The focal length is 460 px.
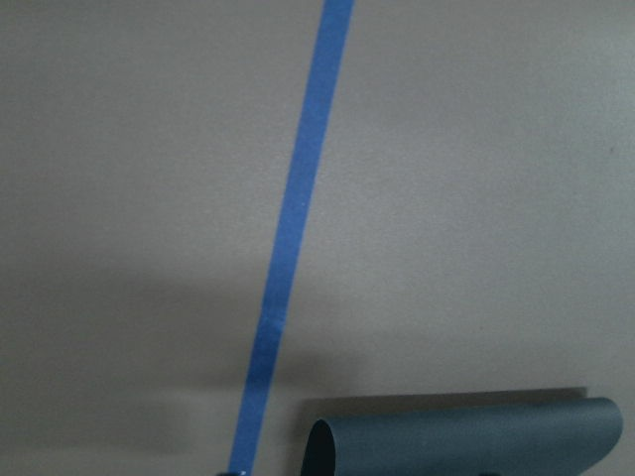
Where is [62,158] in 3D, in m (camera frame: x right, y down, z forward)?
(-0.075, -0.023, 0.134)

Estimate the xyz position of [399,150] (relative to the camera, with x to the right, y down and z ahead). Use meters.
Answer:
(0.031, -0.033, 0.177)

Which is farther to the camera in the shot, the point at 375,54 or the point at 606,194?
the point at 606,194

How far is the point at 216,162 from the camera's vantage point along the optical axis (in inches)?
5.97

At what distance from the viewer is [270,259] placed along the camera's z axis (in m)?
0.168

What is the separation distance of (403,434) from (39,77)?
0.180 metres

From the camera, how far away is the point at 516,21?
18.1 cm

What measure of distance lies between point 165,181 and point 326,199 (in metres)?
0.057

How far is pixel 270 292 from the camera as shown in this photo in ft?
0.564

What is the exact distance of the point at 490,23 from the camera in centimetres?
17.6

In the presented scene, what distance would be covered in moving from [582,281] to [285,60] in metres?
0.190

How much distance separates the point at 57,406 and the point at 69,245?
56 millimetres

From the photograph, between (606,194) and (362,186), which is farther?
(606,194)

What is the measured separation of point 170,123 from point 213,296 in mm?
61

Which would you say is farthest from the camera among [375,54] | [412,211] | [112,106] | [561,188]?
[561,188]

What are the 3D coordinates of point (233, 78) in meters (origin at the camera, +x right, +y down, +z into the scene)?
(-0.027, -0.050, 0.147)

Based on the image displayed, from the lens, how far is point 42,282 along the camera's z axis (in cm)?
14.1

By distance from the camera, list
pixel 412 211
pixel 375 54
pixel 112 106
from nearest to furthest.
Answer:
pixel 112 106, pixel 375 54, pixel 412 211

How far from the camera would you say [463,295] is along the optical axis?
0.209 meters

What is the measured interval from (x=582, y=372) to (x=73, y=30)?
0.942 ft

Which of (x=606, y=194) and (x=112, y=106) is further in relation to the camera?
(x=606, y=194)

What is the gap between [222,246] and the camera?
0.525 feet

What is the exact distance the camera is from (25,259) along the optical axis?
138mm
